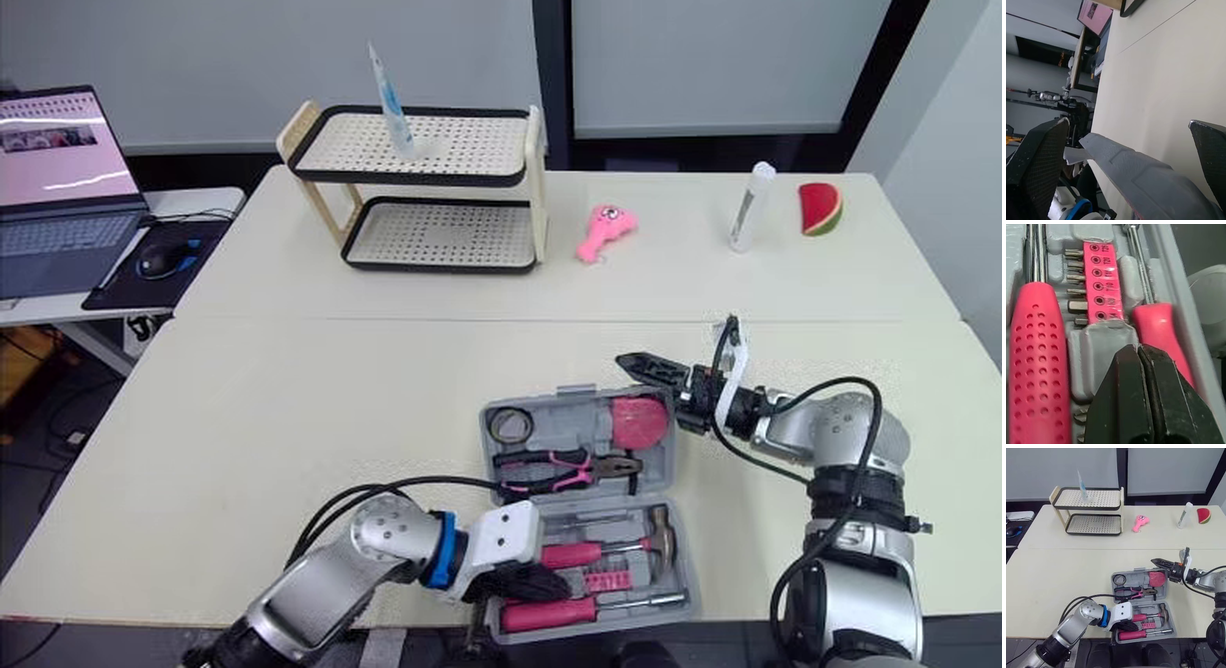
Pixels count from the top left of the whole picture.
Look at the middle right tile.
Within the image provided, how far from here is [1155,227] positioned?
14.2 cm

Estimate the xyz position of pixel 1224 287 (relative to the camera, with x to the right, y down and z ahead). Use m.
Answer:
(0.106, -0.045, 0.254)

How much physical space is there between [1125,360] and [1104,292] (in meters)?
0.04

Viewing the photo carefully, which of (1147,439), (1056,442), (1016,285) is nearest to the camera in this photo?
(1147,439)

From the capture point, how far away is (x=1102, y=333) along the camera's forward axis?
10.3 centimetres

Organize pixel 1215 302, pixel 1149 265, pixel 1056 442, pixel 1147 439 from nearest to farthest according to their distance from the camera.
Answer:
pixel 1147 439
pixel 1056 442
pixel 1149 265
pixel 1215 302

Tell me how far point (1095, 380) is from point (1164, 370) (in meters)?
0.03

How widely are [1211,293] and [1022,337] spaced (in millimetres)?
219

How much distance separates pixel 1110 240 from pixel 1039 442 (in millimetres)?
95

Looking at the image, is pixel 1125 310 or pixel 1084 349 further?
pixel 1125 310

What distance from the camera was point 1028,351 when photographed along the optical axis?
0.10 meters

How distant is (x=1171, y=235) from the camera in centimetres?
14.2

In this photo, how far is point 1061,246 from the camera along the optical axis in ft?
0.41

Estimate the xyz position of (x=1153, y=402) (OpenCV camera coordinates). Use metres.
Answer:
(0.009, 0.017, 0.066)

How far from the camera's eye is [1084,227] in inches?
5.02

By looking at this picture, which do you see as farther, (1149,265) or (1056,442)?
(1149,265)

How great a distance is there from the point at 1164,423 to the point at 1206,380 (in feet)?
0.21

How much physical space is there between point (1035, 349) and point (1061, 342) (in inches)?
0.40

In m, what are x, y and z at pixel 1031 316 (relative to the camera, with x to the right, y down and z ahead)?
(-0.032, -0.007, 0.100)

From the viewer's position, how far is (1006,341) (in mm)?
104

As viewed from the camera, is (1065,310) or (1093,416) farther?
(1065,310)

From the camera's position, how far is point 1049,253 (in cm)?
12.4

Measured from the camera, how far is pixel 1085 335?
0.10m
